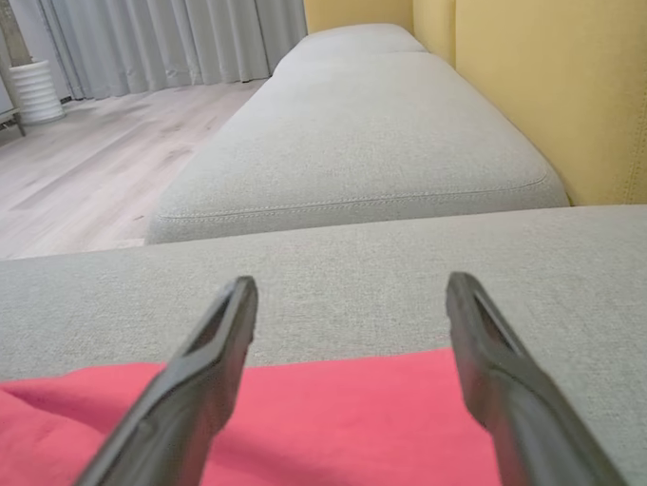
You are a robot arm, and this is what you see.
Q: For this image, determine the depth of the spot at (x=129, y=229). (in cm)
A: 140.8 cm.
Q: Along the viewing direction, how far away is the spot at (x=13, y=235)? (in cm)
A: 150.6 cm.
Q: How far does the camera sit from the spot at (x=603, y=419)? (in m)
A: 0.205 m.
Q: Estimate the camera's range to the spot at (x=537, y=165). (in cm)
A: 58.8 cm.
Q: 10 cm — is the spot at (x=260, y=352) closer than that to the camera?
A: No.
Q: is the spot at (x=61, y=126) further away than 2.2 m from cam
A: Yes.
